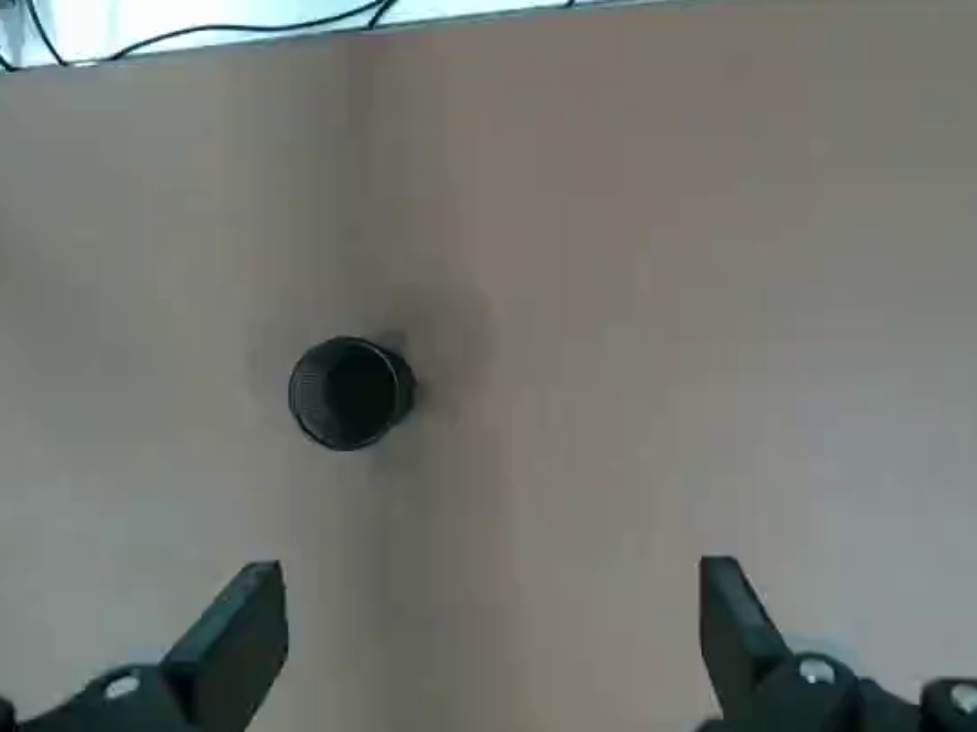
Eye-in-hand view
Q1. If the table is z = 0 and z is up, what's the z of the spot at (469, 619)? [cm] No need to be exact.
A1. The spot at (469, 619) is 0 cm above the table.

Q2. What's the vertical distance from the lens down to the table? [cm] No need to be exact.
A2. The camera is 66 cm above the table.

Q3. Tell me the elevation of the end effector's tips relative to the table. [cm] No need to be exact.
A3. The fingertips are 50 cm off the table.

